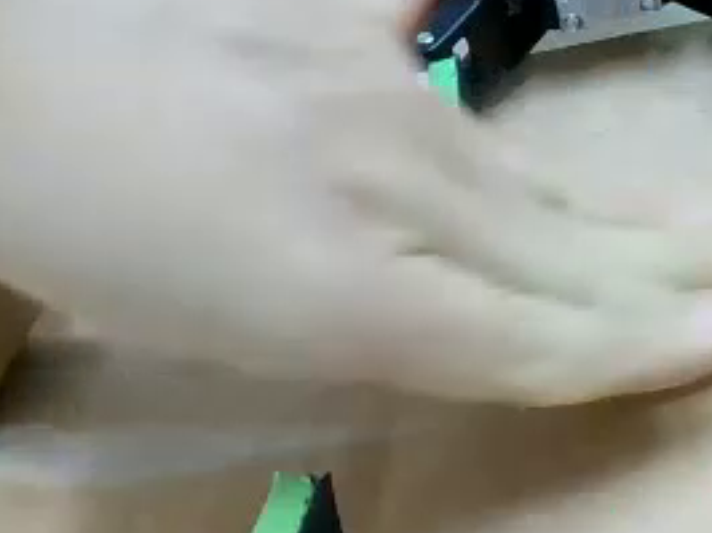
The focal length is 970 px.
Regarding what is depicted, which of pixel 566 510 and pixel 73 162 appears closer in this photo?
pixel 73 162

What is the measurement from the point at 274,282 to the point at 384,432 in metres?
0.07

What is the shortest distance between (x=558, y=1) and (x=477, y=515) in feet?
0.49

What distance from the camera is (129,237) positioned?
12.8 centimetres

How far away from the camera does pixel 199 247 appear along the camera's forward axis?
0.428 ft

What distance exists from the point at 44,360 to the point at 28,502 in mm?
50

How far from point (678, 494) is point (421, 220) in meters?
0.06

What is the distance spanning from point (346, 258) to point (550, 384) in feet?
0.14

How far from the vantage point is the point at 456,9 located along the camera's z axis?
0.25m

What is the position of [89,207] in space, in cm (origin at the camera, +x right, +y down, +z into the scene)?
(-3.6, -0.7, 12.6)

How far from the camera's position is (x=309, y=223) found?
136 millimetres

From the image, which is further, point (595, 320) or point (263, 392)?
point (263, 392)

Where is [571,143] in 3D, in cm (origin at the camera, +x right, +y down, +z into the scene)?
(5.6, -3.2, 24.9)

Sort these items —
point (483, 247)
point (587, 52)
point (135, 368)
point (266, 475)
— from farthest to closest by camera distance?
point (587, 52)
point (135, 368)
point (266, 475)
point (483, 247)

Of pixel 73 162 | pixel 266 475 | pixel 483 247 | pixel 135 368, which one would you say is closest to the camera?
pixel 73 162

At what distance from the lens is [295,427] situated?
201 millimetres

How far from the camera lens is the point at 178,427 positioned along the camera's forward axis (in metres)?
0.21

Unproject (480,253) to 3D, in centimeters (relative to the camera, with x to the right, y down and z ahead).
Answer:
(1.9, -0.2, 15.0)

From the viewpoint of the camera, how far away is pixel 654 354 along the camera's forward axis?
161 mm

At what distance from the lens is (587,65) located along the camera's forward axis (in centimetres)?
27.7

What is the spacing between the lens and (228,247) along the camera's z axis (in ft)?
0.43

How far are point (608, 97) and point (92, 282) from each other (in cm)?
17.4
